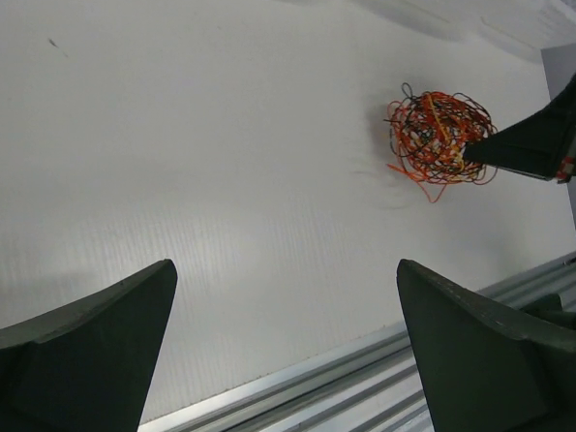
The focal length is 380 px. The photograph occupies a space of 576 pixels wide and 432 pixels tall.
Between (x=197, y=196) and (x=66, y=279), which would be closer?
(x=66, y=279)

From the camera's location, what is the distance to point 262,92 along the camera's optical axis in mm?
352

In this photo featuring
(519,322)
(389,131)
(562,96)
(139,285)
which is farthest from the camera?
(389,131)

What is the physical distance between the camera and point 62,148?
255 millimetres

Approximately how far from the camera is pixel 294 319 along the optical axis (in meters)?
0.341

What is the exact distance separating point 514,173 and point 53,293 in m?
0.633

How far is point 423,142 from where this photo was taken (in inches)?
15.94

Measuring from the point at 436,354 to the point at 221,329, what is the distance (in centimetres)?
22.1

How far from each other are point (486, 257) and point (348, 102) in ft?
0.979

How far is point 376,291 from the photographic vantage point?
1.311 ft

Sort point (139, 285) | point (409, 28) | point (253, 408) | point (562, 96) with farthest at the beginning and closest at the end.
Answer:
point (409, 28), point (562, 96), point (253, 408), point (139, 285)

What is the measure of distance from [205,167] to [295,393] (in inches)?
8.40

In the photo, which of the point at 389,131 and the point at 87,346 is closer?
the point at 87,346

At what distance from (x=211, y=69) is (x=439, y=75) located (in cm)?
33.5

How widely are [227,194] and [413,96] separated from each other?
29.3cm

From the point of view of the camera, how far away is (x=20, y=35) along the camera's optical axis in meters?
0.252

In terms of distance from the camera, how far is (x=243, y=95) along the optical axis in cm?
34.0

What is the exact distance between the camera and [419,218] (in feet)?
1.480

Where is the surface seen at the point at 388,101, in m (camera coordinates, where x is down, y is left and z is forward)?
(-0.134, -0.116, 0.449)

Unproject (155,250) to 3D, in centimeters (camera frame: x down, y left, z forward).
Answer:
(2.6, 10.1, 28.0)

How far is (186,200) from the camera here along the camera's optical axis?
11.73 inches

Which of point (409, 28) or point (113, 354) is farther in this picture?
point (409, 28)

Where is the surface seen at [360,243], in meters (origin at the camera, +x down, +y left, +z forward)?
(0.029, -0.073, 0.394)
